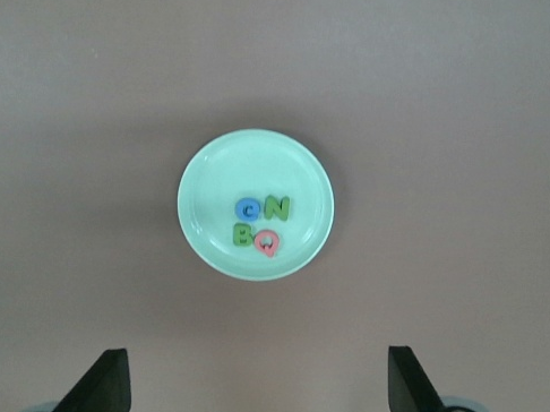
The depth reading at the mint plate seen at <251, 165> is 56.3 centimetres.
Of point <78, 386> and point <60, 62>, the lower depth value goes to point <78, 386>.
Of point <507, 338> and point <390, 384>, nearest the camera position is point <390, 384>.
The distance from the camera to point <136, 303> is 63.4 centimetres.
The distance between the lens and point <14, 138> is 57.5 centimetres.
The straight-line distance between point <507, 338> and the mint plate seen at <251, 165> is 43.8 centimetres.
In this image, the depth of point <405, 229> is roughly 57.8 centimetres.
